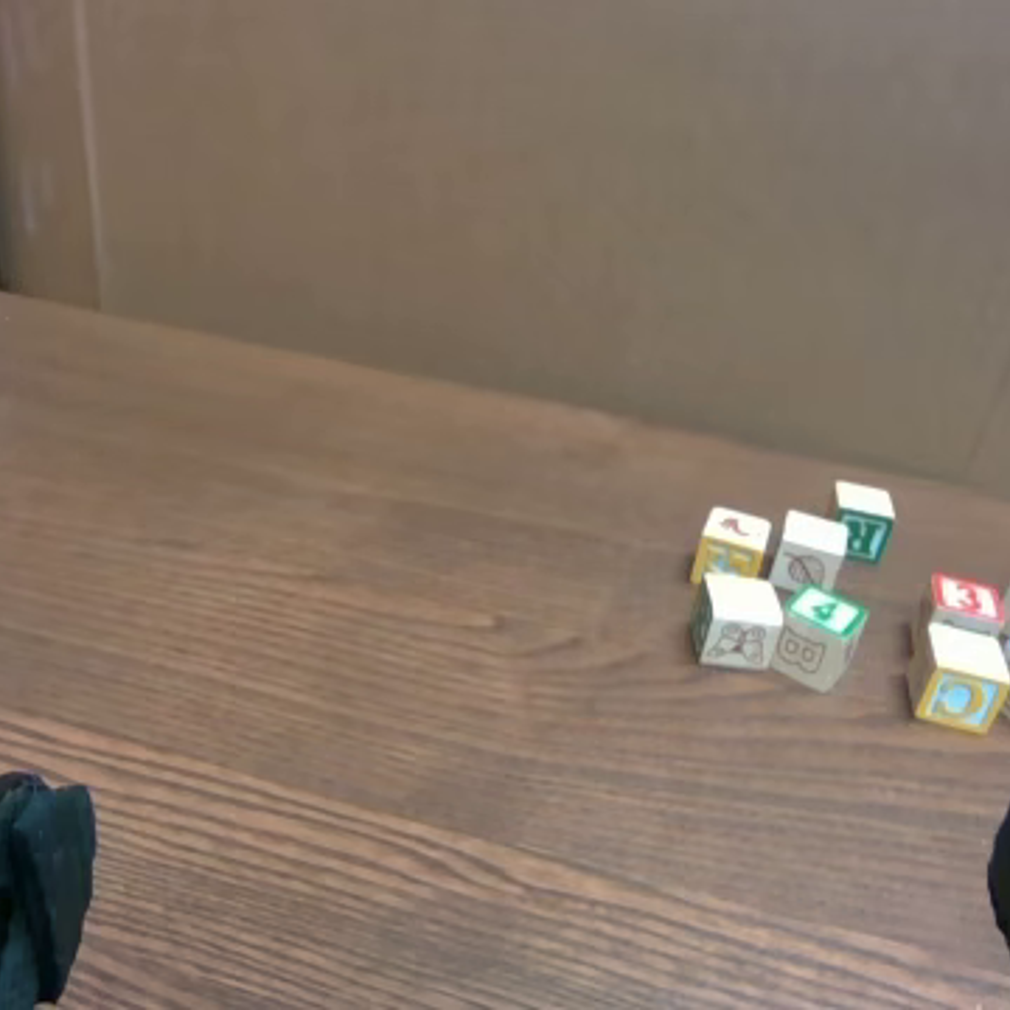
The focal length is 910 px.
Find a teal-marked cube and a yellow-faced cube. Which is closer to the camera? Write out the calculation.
Teal-marked cube: pixel (862, 503), depth: about 48.8 cm
Yellow-faced cube: pixel (958, 677), depth: about 37.2 cm
Depths: 37.2 < 48.8
Closer: yellow-faced cube
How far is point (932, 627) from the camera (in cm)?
39.5
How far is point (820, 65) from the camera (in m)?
0.522
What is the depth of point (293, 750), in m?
0.328
